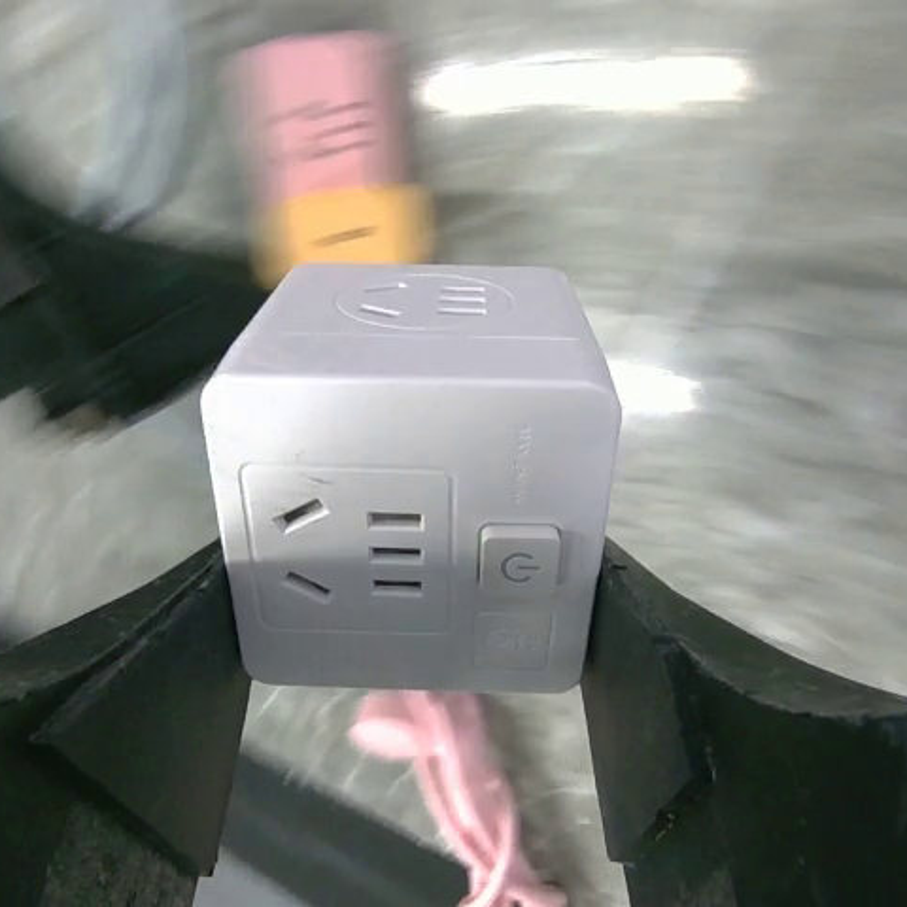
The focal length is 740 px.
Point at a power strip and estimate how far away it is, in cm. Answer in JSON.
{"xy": [410, 424], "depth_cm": 10.3}
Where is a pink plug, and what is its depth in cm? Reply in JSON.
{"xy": [435, 732], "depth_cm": 34.9}
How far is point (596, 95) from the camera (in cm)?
23.6
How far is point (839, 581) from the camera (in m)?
0.250
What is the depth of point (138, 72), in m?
0.332
